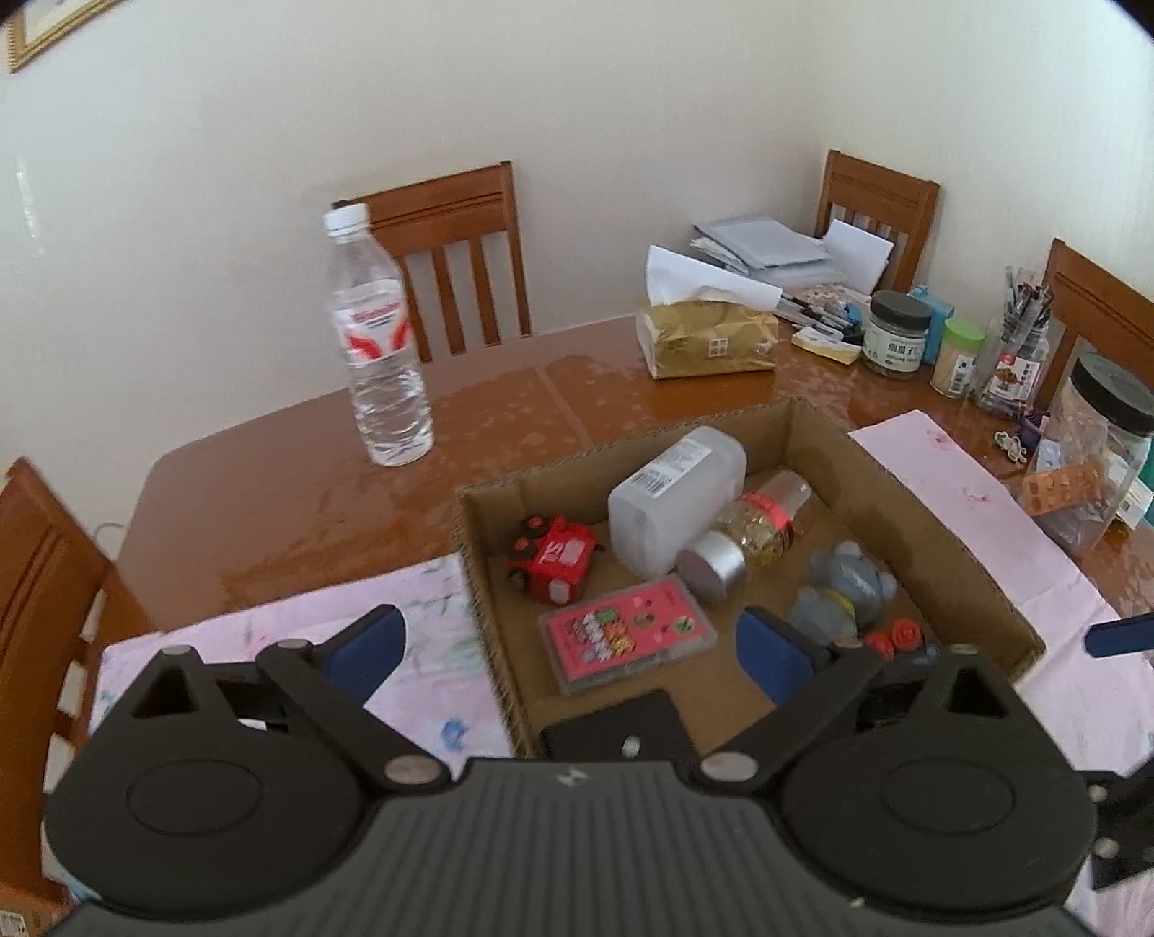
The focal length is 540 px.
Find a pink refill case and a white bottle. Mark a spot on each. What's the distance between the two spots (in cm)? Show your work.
Pink refill case: at (630, 636), depth ≈ 27.7 cm
White bottle: at (675, 498), depth ≈ 29.2 cm
Gap in the image plane ≈ 7.8 cm
Depth gap = 29.2 - 27.7 = 1.5 cm
Distance = √(gap in the image plane² + depth gap²) = √(7.8² + 1.5²) = 7.9 cm
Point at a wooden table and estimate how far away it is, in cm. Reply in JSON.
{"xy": [289, 491], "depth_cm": 43.8}
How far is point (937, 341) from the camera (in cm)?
47.8
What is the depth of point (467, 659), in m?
0.304
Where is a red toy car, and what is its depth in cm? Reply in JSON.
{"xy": [554, 557], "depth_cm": 30.4}
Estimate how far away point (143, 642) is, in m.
0.310
